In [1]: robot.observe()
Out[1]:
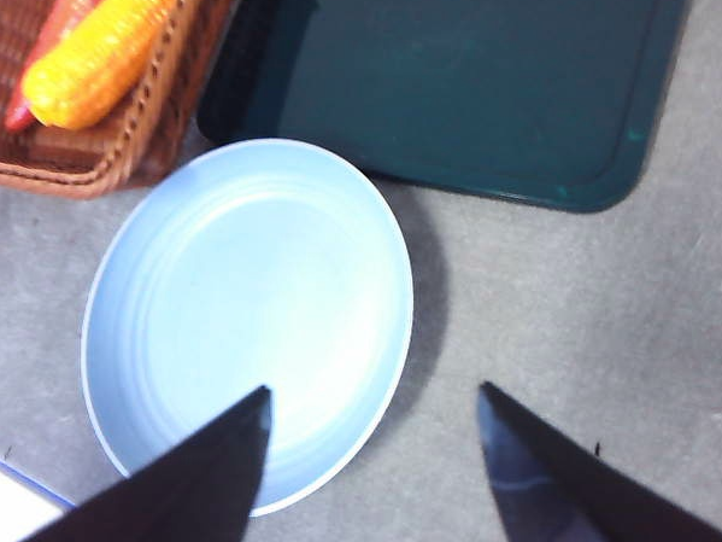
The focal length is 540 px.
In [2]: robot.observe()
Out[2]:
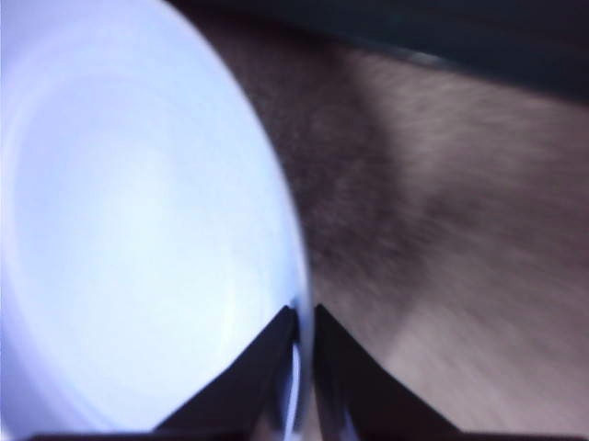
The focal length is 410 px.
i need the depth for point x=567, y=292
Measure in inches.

Estimated at 4.4 inches.

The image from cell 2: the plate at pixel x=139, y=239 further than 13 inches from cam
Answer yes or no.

No

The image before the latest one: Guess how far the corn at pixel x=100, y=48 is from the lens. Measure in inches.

13.5 inches, roughly.

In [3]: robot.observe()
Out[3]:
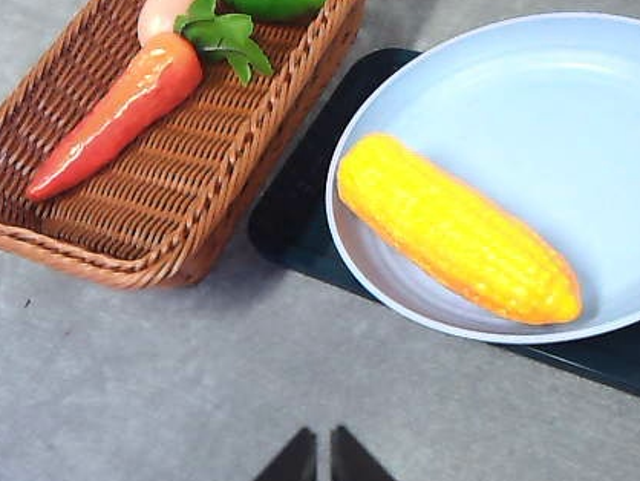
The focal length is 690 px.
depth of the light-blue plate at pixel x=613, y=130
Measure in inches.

The depth is 14.0 inches.

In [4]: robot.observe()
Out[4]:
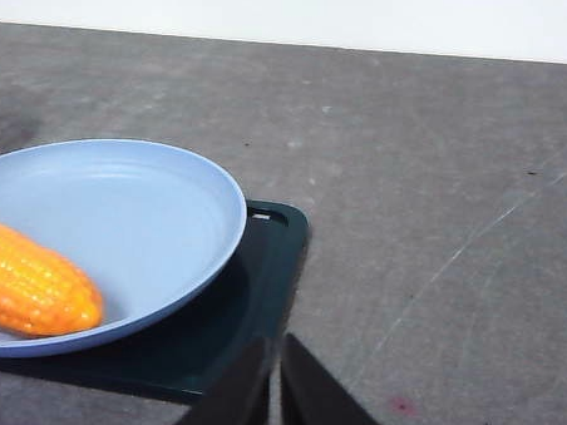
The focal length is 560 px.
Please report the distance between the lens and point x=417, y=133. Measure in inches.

Somewhere near 20.0 inches.

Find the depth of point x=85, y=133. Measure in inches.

About 19.2 inches.

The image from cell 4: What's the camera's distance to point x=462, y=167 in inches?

The camera is 17.9 inches from point x=462, y=167.

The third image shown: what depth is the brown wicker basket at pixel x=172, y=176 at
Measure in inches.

Approximately 16.9 inches.

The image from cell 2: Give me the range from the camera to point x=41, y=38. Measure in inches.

6.2 inches or so.

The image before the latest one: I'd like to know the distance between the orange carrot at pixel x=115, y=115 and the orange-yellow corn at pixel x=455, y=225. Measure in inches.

Roughly 9.6 inches in a straight line.

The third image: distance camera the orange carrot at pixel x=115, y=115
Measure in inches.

The orange carrot at pixel x=115, y=115 sits about 17.3 inches away.

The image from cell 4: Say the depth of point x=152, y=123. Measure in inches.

I'd say 20.1 inches.

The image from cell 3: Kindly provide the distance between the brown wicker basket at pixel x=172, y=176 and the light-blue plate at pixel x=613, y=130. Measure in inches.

About 9.9 inches apart.

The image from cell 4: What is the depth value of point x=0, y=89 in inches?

Maybe 22.4 inches.

